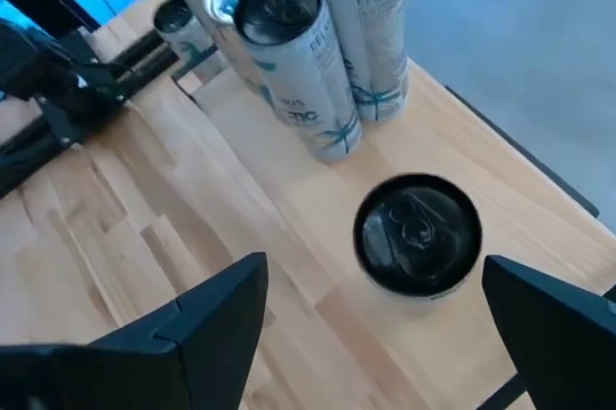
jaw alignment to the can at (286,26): 0.047 metres left, 0.076 metres up
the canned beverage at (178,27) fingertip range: 0.448 metres
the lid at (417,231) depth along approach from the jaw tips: 0.047 metres
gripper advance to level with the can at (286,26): 0.134 metres
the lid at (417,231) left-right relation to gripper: Right
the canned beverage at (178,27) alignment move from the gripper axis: 0.213 metres left, 0.098 metres up
